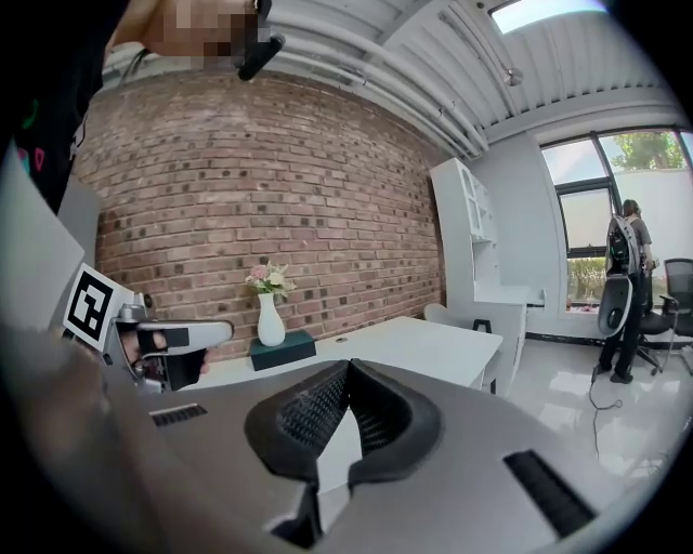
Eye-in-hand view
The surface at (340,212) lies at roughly 872 millimeters from the camera.
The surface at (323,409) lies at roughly 74 millimeters from the camera.
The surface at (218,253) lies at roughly 578 millimeters from the camera.
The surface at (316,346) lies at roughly 715 millimeters from the camera.
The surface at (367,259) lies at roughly 961 millimeters from the camera.
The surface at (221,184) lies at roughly 567 millimeters from the camera.
